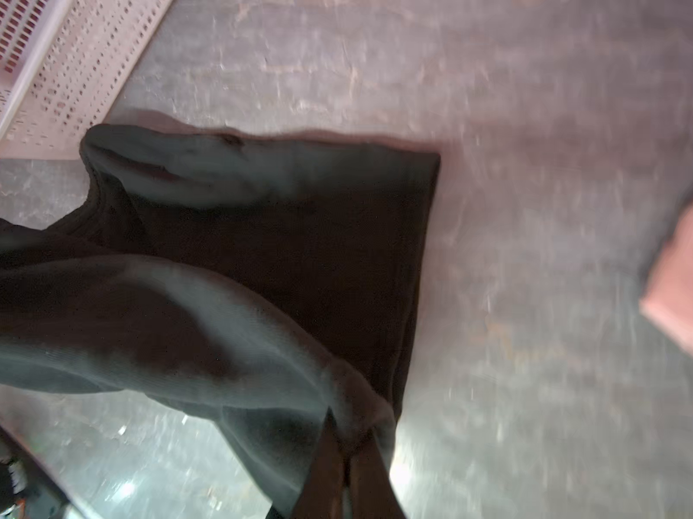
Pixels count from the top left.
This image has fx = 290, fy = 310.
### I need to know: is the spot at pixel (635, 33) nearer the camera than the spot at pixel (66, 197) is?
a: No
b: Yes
b

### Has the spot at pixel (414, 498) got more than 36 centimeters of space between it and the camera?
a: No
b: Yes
a

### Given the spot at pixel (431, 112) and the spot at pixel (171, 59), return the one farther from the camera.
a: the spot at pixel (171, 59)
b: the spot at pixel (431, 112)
a

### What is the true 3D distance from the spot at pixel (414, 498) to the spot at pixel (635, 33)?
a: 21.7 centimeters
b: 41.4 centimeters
b

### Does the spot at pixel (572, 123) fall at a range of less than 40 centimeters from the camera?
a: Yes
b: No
a

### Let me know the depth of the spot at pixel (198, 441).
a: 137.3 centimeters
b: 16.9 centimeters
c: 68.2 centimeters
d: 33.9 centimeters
d

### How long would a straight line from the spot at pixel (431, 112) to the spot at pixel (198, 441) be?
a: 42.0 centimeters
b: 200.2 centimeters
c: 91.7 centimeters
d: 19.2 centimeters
a

